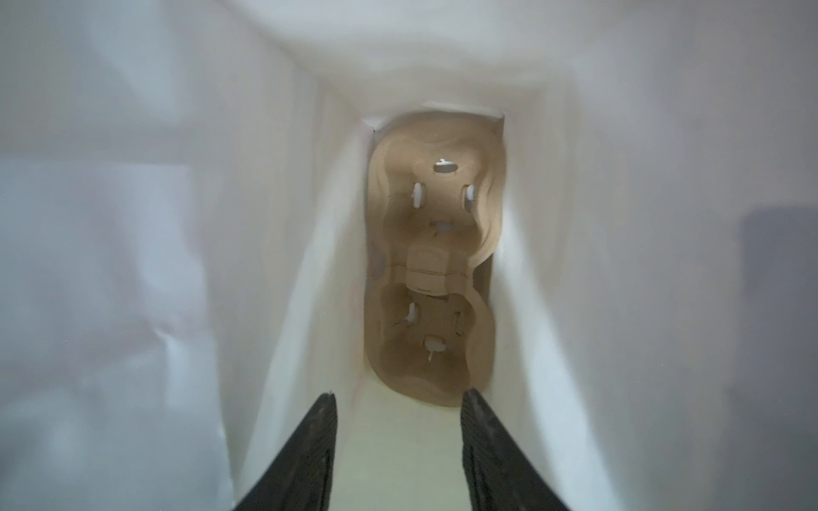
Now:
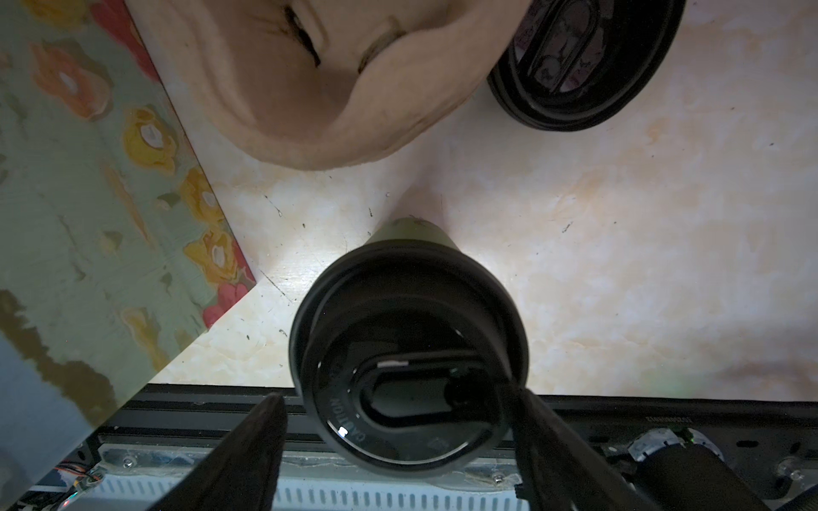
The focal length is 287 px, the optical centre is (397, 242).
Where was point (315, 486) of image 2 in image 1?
out of view
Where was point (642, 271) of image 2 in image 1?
out of view
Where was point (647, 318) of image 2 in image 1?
out of view
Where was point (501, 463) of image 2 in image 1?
out of view
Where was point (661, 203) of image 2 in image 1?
out of view
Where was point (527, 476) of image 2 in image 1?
on the gripper
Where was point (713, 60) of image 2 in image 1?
out of view
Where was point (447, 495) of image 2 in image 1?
out of view
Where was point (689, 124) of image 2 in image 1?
out of view
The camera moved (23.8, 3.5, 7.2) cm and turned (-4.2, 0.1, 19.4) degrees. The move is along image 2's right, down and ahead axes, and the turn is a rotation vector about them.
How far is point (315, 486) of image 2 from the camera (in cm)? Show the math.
Match in image 1: out of view, so can't triangulate
Depth by eye ~ 27.3 cm
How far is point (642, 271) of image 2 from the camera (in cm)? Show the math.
Match in image 1: out of view, so can't triangulate
Depth by eye ~ 20.3 cm
